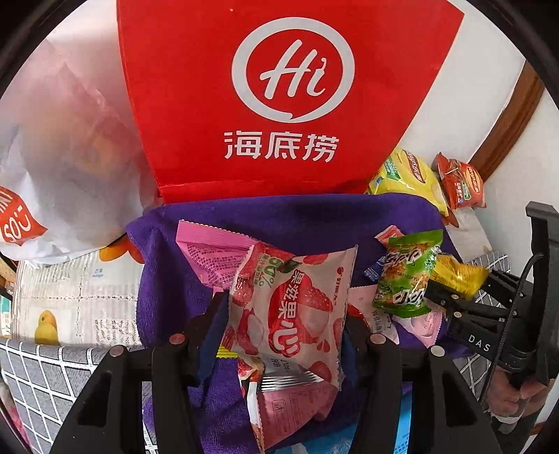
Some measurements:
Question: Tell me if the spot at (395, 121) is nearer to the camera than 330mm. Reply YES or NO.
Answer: YES

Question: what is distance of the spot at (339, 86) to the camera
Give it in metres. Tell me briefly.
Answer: The camera sees the spot at (339, 86) at a depth of 0.119m.

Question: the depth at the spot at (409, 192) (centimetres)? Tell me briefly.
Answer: The estimated depth of the spot at (409, 192) from the camera is 24.8cm.

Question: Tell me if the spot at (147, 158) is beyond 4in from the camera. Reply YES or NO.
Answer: YES

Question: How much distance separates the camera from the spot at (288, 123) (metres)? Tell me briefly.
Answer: The camera is separated from the spot at (288, 123) by 0.146m.

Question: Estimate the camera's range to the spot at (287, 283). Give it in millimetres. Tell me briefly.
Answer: Along the camera's viewing axis, the spot at (287, 283) is 103mm out.

